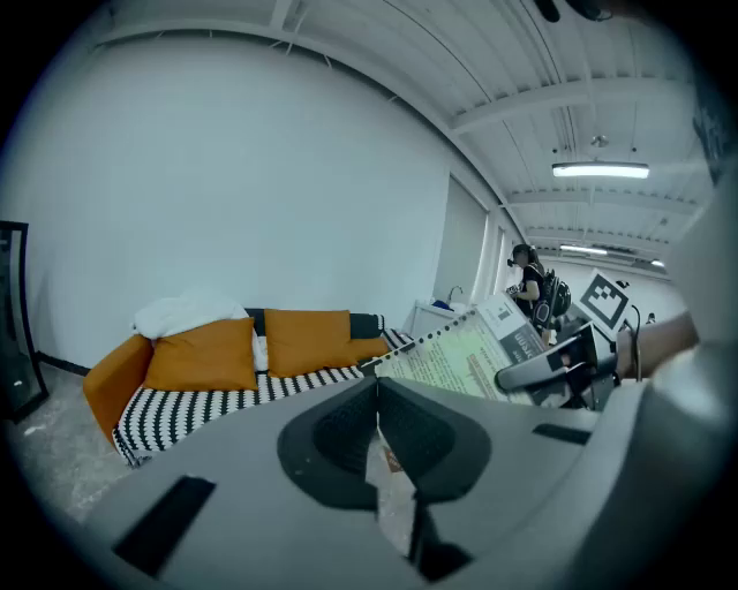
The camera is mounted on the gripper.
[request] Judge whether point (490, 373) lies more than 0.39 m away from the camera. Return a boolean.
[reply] False
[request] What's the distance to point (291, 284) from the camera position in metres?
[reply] 1.03
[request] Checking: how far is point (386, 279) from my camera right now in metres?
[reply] 1.44
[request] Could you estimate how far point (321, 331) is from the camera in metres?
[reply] 1.00
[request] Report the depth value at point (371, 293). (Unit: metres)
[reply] 1.39
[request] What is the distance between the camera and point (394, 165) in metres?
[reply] 1.26
